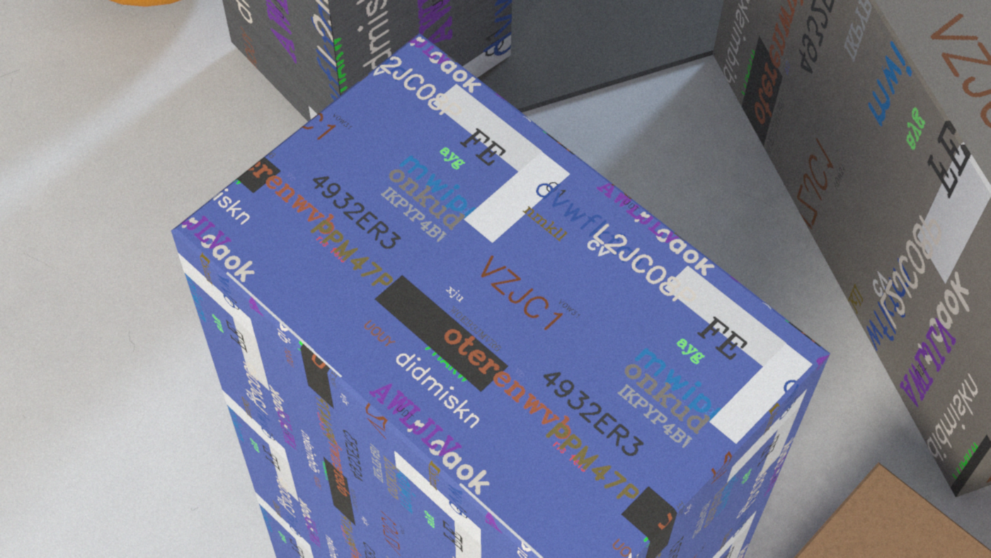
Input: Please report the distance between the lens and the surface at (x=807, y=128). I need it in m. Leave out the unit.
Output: 0.475
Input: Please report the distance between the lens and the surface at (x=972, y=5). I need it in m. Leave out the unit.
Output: 0.409
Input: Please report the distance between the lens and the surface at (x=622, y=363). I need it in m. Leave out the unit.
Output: 0.274
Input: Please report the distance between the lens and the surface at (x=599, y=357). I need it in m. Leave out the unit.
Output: 0.274
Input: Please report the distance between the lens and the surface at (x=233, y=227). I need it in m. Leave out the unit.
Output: 0.287
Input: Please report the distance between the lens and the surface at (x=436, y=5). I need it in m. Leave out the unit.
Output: 0.475
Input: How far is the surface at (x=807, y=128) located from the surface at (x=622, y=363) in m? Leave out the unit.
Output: 0.222
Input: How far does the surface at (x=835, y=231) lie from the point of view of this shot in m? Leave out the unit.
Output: 0.478
